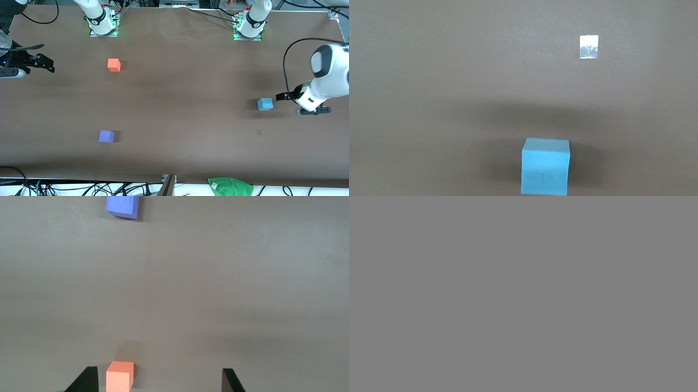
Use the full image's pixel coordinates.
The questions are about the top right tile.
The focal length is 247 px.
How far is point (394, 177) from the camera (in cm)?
37.6
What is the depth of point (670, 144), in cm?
35.3
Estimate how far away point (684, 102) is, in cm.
33.6
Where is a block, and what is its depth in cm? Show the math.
Location: (545, 168)
Opposite edges: (521, 165), (569, 168)
Size in pixels = sqrt((569 - 521)^2 + (168 - 165)^2) = 48 px
Actual size: about 5.8 cm
Distance from the camera = focal length * actual size / size in pixels = 247 * 5.8 / 48 = 29.8 cm
